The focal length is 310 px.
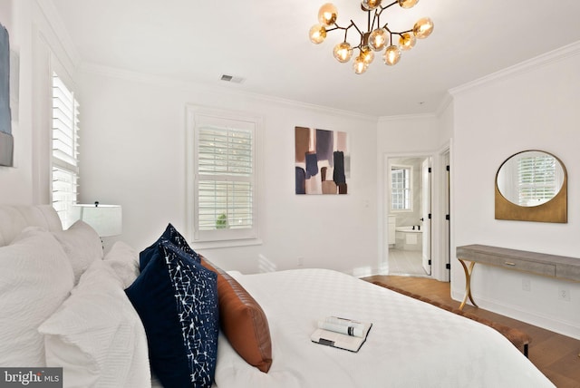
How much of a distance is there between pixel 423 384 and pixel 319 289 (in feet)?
3.32

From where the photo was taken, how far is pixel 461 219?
3.91 meters

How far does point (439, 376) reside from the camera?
125 cm

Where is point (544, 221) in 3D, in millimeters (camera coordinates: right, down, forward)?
(2513, 273, 3078)

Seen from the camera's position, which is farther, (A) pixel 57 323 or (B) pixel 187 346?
(B) pixel 187 346

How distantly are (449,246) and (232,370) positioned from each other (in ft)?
15.4

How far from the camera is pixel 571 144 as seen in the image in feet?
9.51

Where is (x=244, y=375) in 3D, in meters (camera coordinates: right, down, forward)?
(-0.17, 0.66, 1.12)

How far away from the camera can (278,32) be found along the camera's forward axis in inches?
101

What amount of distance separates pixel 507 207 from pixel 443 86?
1598 mm

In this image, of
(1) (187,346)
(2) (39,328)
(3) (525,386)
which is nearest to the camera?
(2) (39,328)

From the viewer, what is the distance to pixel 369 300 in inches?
77.3

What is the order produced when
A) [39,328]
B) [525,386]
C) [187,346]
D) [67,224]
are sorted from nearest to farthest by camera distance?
[39,328] → [187,346] → [525,386] → [67,224]

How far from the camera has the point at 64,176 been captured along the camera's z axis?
9.19ft

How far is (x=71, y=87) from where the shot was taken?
9.69 ft

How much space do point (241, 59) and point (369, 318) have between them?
2.60 meters

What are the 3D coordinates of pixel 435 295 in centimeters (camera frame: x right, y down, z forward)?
(192, 135, 411)

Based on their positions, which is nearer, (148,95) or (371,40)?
(371,40)

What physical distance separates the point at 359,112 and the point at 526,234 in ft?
9.12

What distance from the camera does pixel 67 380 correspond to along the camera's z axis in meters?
0.79

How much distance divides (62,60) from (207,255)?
7.85 feet

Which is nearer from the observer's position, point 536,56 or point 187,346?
point 187,346

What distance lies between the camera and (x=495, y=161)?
3.54 m
